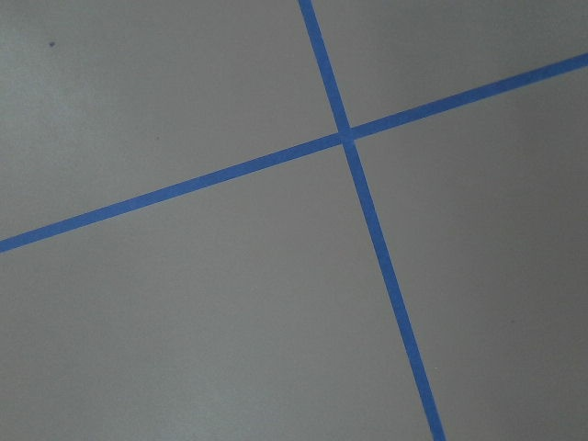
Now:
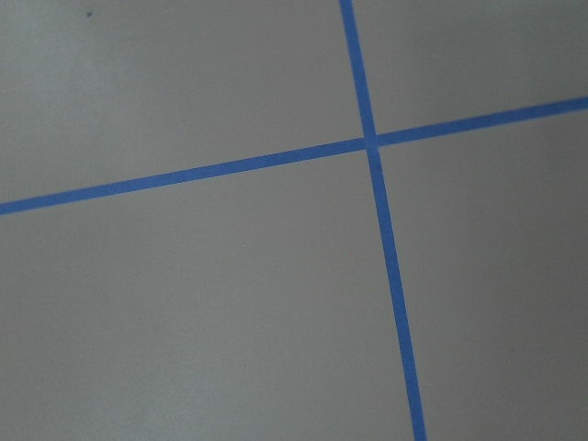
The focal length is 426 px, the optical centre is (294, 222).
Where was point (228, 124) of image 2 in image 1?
[202, 136]
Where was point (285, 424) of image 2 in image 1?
[297, 427]
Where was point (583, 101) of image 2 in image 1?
[551, 68]
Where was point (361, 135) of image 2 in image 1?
[335, 130]
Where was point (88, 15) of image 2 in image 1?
[51, 45]
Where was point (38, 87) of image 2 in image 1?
[9, 124]
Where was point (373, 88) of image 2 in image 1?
[341, 82]
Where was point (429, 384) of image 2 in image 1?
[435, 368]
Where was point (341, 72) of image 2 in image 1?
[307, 70]
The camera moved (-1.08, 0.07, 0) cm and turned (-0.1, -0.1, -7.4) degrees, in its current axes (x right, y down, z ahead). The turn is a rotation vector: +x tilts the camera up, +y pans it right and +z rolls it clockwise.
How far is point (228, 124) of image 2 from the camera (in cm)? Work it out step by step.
Same point in image 1: (202, 136)
Lens distortion: small
With the camera's turn undone = (202, 136) rotated by (0.1, 0.1, 7.4) degrees = (215, 124)
Shift in x = 215 - 228 = -13 px
Pixels from centre = 215 - 294 = -79 px
Depth = (focal length × move right - pixels from centre × move ahead) / shift = (426 × (-1.08) - (-79) × 0) / (-13) = (-460.08 - 0) / (-13) = -460.08 / (-13) = 35.4 cm
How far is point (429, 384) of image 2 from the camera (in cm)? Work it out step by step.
Same point in image 1: (435, 368)
Lens distortion: small
With the camera's turn undone = (435, 368) rotated by (0.1, 0.1, 7.4) degrees = (416, 384)
Shift in x = 416 - 429 = -13 px
Pixels from centre = 416 - 294 = 122 px
Depth = (focal length × move right - pixels from centre × move ahead) / shift = (426 × (-1.08) - 122 × 0) / (-13) = (-460.08 - 0) / (-13) = -460.08 / (-13) = 35.4 cm
